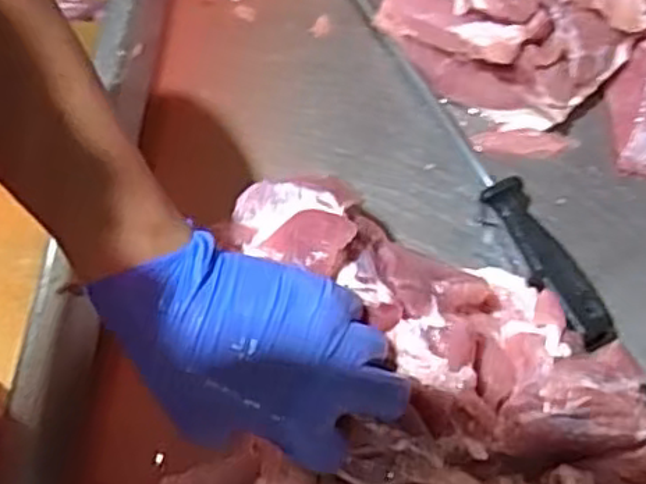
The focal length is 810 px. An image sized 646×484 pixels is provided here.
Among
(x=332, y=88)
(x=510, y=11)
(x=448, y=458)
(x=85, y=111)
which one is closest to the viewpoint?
(x=85, y=111)

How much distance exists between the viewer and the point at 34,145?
366mm

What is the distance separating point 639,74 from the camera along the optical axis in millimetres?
567

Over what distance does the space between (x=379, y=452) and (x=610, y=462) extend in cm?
11.8

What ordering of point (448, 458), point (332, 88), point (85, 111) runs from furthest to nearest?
point (332, 88) > point (448, 458) > point (85, 111)

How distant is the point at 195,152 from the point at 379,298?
250 mm

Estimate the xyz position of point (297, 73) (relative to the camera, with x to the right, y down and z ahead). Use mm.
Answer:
(-20, -133, 632)

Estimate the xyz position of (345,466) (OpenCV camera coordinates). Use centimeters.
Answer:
(1.3, 11.2, 42.6)

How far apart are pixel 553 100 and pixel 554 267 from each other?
13.2 centimetres

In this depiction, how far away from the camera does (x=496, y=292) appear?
50.3 cm

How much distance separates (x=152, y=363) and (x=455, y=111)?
32.4 centimetres

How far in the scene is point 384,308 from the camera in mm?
431

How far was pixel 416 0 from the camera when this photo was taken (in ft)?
1.917

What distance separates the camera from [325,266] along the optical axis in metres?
0.421

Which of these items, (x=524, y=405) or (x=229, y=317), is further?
(x=524, y=405)

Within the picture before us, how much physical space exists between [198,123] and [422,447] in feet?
1.021

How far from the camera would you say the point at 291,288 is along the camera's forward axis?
393 mm

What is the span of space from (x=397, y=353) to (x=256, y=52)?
309 mm

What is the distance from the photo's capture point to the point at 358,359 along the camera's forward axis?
1.310 feet

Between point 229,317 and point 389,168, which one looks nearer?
point 229,317

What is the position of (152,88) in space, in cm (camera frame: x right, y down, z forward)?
(-13.0, -11.9, 62.9)

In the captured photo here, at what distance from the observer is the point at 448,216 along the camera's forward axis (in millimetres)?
568

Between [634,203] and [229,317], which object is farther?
[634,203]
